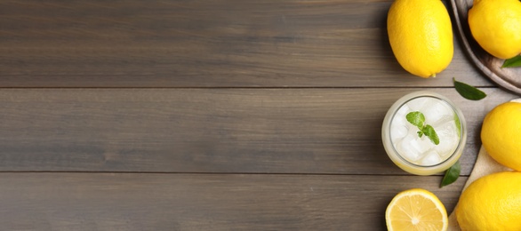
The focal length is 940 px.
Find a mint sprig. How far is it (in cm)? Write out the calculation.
Pixel: (421, 126)
Edges: (410, 112), (438, 143)
Apparent size = sqrt((438 - 410)**2 + (143 - 112)**2) = 42 px
Real size ~ 3.9 cm
Distance from the camera = focal length * real size / apparent size = 940 * 3.9 / 42 = 87.3 cm
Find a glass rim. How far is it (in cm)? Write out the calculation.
Pixel: (424, 95)
Edges: (389, 109), (463, 147)
Apparent size = sqrt((463 - 389)**2 + (147 - 109)**2) = 83 px
Real size ~ 7.8 cm
Distance from the camera = focal length * real size / apparent size = 940 * 7.8 / 83 = 88.3 cm
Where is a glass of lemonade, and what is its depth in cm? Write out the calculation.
Pixel: (420, 134)
Edges: (384, 119), (463, 147)
Apparent size = sqrt((463 - 384)**2 + (147 - 119)**2) = 84 px
Real size ~ 7.8 cm
Distance from the camera = focal length * real size / apparent size = 940 * 7.8 / 84 = 87.3 cm
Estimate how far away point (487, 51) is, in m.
0.90
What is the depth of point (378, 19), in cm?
93.1
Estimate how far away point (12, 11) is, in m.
0.96
